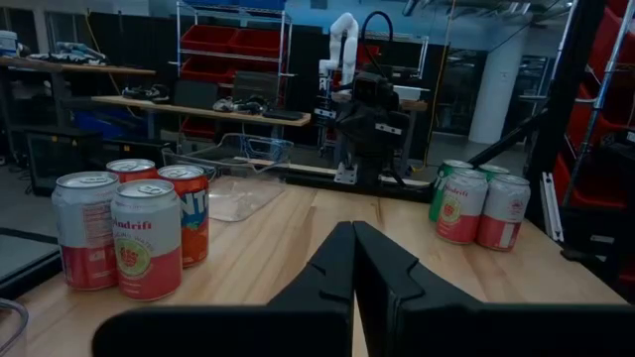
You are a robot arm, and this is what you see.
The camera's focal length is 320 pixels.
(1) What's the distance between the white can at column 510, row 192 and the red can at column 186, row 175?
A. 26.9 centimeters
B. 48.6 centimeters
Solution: B
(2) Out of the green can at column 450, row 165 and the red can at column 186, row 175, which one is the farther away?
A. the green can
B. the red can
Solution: A
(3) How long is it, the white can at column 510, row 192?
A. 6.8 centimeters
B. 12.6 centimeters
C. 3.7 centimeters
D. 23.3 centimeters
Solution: B
